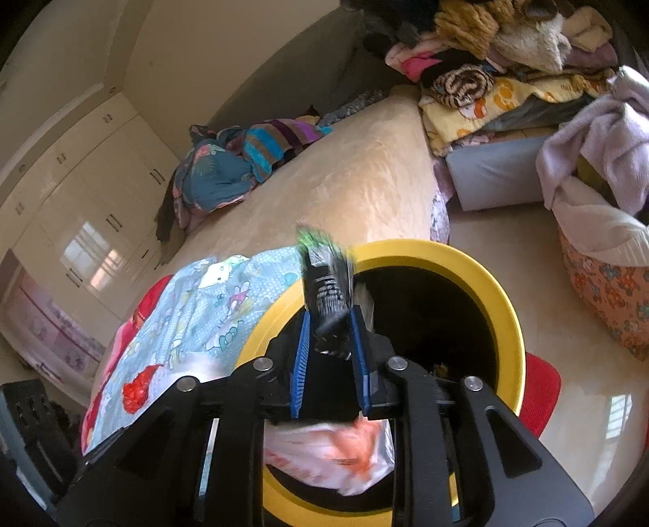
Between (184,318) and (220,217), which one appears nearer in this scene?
(184,318)

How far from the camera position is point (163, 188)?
252.3 cm

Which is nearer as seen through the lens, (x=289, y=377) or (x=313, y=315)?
(x=289, y=377)

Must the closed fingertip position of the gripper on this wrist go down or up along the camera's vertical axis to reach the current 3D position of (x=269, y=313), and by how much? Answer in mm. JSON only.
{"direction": "down", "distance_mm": 28}

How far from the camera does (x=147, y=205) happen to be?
2.368 m

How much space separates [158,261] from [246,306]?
2810 mm

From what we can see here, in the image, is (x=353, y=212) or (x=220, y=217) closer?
(x=353, y=212)

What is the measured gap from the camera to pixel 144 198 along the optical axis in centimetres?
234.7

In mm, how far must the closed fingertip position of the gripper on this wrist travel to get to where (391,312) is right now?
168

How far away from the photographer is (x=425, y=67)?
573 mm

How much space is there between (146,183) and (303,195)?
2.832 meters

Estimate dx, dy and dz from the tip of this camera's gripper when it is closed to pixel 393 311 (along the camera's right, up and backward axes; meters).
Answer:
(0.078, -0.024, -0.145)

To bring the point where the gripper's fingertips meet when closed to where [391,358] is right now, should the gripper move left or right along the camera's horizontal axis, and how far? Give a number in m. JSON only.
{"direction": "right", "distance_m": 0.022}

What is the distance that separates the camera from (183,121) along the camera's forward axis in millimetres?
2132

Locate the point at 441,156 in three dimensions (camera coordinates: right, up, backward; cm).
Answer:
(38.3, 33.2, -70.5)

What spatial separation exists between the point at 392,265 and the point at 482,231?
2.156ft

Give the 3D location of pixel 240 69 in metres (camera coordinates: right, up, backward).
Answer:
(-0.666, 1.492, -1.481)

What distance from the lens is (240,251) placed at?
616 millimetres

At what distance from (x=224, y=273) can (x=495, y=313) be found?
0.463m

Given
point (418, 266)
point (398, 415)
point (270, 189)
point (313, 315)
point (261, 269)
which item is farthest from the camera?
point (270, 189)

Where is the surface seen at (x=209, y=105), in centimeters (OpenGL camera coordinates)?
(-109.5, 145.0, -186.7)

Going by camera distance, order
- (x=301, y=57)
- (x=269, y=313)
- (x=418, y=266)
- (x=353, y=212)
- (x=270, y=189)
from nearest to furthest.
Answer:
1. (x=418, y=266)
2. (x=269, y=313)
3. (x=353, y=212)
4. (x=270, y=189)
5. (x=301, y=57)

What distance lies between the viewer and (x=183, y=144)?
2.432m

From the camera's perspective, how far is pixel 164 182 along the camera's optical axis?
8.293 feet

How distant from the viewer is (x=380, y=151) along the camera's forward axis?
557 mm

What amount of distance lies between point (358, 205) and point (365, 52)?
3.584 feet

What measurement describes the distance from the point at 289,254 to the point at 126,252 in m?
2.793
